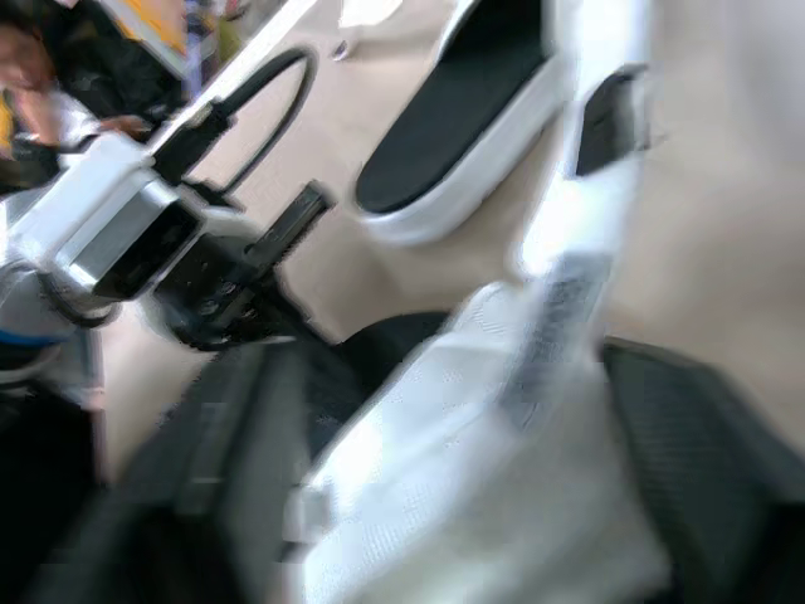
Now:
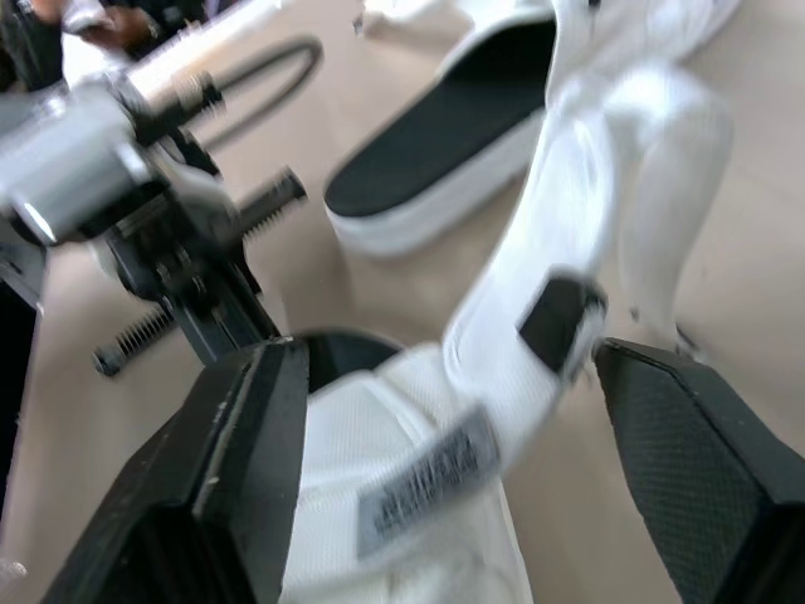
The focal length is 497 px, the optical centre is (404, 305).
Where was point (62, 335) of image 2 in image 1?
[126, 410]
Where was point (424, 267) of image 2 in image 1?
[469, 242]
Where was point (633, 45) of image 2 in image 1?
out of view
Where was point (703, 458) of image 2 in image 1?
on the gripper
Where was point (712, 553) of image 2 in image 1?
on the gripper
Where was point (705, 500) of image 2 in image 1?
on the gripper
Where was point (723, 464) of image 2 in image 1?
on the gripper
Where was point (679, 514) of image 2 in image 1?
on the gripper
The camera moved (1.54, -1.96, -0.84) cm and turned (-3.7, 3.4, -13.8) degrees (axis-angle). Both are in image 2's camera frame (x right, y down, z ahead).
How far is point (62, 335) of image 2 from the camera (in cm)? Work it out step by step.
Match in image 1: (126, 410)
Lens distortion: small
With the camera's turn undone = (126, 410) rotated by (3.7, -3.4, 13.8) degrees = (74, 306)
Shift in y = 306 - 335 = -29 px
Pixels from centre = 306 - 305 = 1 px
Depth = (focal length · move down - pixels from centre · move ahead) / shift = (497 · (-1.96) - 1 · (-0.84)) / (-29) = (-974.12 - (-0.84)) / (-29) = -973.28 / (-29) = 33.6 cm
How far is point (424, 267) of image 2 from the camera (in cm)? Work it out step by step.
Match in image 1: (469, 242)
Lens distortion: small
With the camera's turn undone = (469, 242) rotated by (3.7, -3.4, 13.8) degrees = (457, 224)
Shift in y = 224 - 267 = -43 px
Pixels from centre = 224 - 305 = -81 px
Depth = (focal length · move down - pixels from centre · move ahead) / shift = (497 · (-1.96) - (-81) · (-0.84)) / (-43) = (-974.12 - 68.04) / (-43) = -1042.16 / (-43) = 24.2 cm
